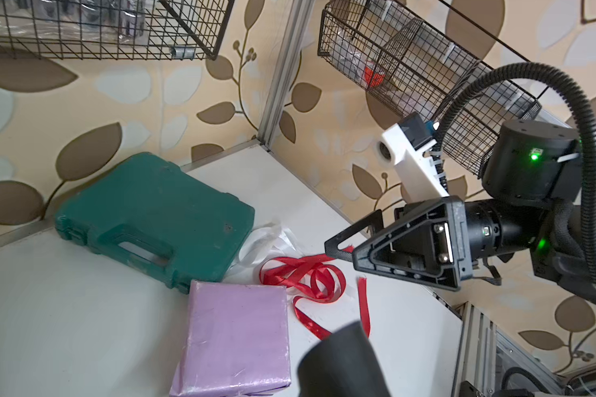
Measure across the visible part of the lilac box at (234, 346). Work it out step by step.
Real span ≈ 13.2 cm
Edge pixels: (185, 343), (288, 350)
Span in the image = √((288 - 185)² + (350 - 343)²) = 103 px
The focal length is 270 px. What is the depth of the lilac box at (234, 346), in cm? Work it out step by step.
Distance = focal length × real span / span in the image = 270 × 13.2 / 103 = 34.6 cm
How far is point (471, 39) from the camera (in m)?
0.489
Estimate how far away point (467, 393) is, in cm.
53.6
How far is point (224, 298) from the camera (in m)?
0.383
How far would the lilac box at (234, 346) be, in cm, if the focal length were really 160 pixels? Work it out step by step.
Distance = focal length × real span / span in the image = 160 × 13.2 / 103 = 20.5 cm
